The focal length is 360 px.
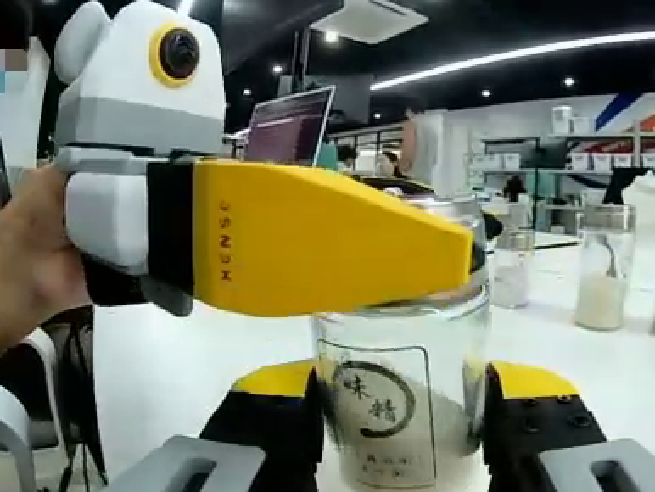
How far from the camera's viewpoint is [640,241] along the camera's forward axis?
31.93 inches

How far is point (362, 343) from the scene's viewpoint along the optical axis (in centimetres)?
7.4

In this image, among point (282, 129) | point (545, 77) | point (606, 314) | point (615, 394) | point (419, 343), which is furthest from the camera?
point (545, 77)

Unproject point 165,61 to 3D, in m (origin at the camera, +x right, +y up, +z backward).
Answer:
(-0.068, 0.069, -0.119)

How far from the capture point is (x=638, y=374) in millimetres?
176

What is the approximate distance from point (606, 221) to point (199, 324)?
38.6cm

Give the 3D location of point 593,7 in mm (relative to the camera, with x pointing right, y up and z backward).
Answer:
(2562, 2386, -2244)

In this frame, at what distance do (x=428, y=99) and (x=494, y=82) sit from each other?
1.137 metres

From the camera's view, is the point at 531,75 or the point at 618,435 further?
the point at 531,75

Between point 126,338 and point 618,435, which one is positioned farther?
point 126,338

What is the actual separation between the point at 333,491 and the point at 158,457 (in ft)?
0.338

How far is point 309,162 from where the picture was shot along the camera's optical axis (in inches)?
30.61

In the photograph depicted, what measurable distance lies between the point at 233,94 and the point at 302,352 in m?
5.801

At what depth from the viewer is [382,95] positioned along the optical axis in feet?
17.828

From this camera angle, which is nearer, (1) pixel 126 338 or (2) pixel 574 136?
(1) pixel 126 338

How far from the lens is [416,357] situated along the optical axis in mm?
72

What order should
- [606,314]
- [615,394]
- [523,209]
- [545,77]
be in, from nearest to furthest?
[615,394]
[606,314]
[523,209]
[545,77]

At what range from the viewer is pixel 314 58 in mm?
4410

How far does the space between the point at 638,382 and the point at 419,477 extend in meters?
0.207

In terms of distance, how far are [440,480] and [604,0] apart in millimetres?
4030

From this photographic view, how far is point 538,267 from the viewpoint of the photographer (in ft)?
1.795

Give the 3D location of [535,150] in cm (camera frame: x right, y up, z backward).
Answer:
(221.8, 101.5, -329.2)

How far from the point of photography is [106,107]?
0.105 meters
